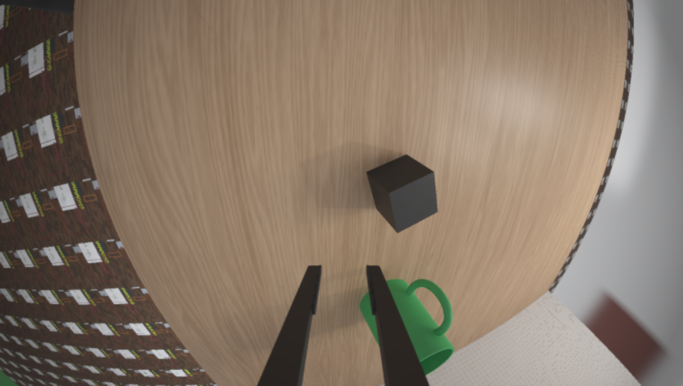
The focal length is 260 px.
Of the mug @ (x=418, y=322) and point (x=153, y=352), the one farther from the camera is point (x=153, y=352).
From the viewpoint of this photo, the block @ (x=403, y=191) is 20.0 cm away.
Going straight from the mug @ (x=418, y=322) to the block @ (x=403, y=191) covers 15.5 cm.
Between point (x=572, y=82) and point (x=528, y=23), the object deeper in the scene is point (x=572, y=82).
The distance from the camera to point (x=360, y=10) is 16.5 cm.
